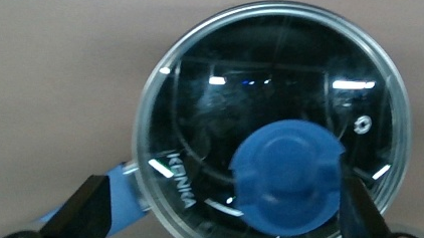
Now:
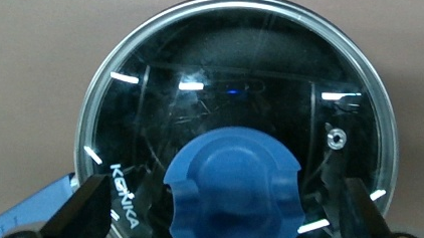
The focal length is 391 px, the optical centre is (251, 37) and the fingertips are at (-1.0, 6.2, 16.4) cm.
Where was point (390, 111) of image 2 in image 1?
[406, 99]
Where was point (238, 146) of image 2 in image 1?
[288, 135]
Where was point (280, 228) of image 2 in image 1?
[326, 200]
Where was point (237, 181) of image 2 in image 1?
[288, 164]
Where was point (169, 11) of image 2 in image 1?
[211, 21]
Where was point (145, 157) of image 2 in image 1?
[197, 146]
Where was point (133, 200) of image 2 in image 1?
[191, 183]
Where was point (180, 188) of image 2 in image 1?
[244, 172]
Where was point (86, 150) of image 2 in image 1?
[145, 141]
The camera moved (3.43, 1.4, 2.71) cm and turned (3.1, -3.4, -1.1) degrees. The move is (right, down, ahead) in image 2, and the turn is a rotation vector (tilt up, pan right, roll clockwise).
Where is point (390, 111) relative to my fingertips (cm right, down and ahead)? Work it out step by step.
Match in image 1: (406, 99)
Lens distortion: small
Corrected for the turn = (406, 99) rotated by (-3.1, 3.4, 1.1) degrees = (434, 126)
Shift in x = 434 - 390 = 44 px
Pixels from centre = 434 - 251 = 183 px
Depth = (focal length * move right - pixels from centre * move ahead) / shift = (391 * 3.43 - 183 * 2.71) / 44 = (1341.13 - 495.93) / 44 = 845.2 / 44 = 19.2 cm
Right of the camera = (x - centre x) * depth / focal length = (390 - 251) * 19.2 / 391 = 6.8 cm
Down from the camera = (y - centre y) * depth / focal length = (111 - 37) * 19.2 / 391 = 3.6 cm
From the fingertips = (right, down, depth) - fingertips = (6.8, 3.6, 19.2) - (-1.0, 6.2, 16.4) = (7.8, -2.6, 2.8) cm
Would the fingertips close on that exact spot? no
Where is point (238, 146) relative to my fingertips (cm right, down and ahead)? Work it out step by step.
Match in image 1: (288, 135)
Lens distortion: small
Corrected for the turn = (288, 135) rotated by (-3.1, 3.4, 1.1) degrees = (310, 160)
Shift in x = 310 - 238 = 72 px
Pixels from centre = 310 - 251 = 59 px
Depth = (focal length * move right - pixels from centre * move ahead) / shift = (391 * 3.43 - 59 * 2.71) / 72 = (1341.13 - 159.89) / 72 = 1181.24 / 72 = 16.4 cm
Right of the camera = (x - centre x) * depth / focal length = (238 - 251) * 16.4 / 391 = -0.5 cm
Down from the camera = (y - centre y) * depth / focal length = (146 - 37) * 16.4 / 391 = 4.6 cm
From the fingertips = (right, down, depth) - fingertips = (-0.5, 4.6, 16.4) - (-1.0, 6.2, 16.4) = (0.5, -1.6, 0.0) cm
Would the fingertips close on that exact spot? maybe
